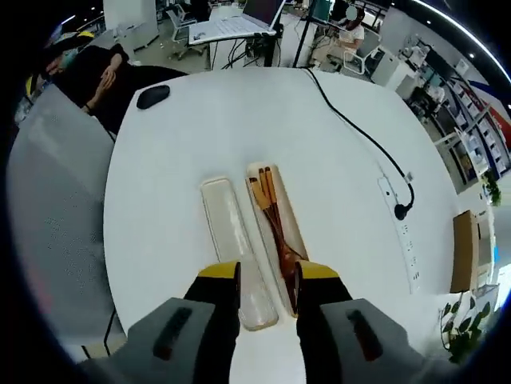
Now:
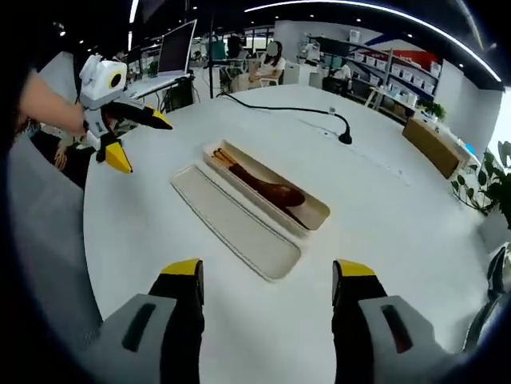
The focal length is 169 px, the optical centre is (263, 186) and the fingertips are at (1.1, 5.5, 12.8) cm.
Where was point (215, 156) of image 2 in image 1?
[258, 180]
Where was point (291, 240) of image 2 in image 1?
[277, 307]
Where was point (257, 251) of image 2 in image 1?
[247, 303]
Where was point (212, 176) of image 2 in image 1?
[244, 209]
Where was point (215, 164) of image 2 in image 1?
[253, 197]
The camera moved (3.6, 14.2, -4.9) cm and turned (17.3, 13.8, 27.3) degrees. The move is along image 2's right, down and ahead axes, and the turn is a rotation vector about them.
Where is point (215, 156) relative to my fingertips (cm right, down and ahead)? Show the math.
Match in image 1: (258, 180)
Lens distortion: small
Without the rotation = (258, 180) rotated by (-17.3, -13.8, -27.3) degrees = (227, 245)
Parallax in y = 245 − 156 = 89 px
Pixels from centre = 245 − 186 = 59 px
Depth = (focal length × move down − pixels from centre × move ahead) ÷ parallax = (169 × 14.2 − 59 × (-4.9)) ÷ 89 = (2399.8 − (-289.1)) ÷ 89 = 2688.9 ÷ 89 = 30.2 cm
Right of the camera ≈ -9.1 cm
Down from the camera ≈ -5.6 cm
Offset = (right, down, depth) − fingertips = (-9.1, -5.6, 30.2) − (1.1, 5.5, 12.8) = (-10.2, -11.1, 17.4) cm
Between the fingers? no
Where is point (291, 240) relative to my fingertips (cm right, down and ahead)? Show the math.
Match in image 1: (277, 307)
Lens distortion: too large to triangulate
Estimated depth ≈ 19.9 cm
Right of the camera ≈ 3.4 cm
Down from the camera ≈ 6.6 cm
Offset = (right, down, depth) − fingertips = (3.4, 6.6, 19.9) − (1.1, 5.5, 12.8) = (2.3, 1.1, 7.1) cm
Between the fingers? no
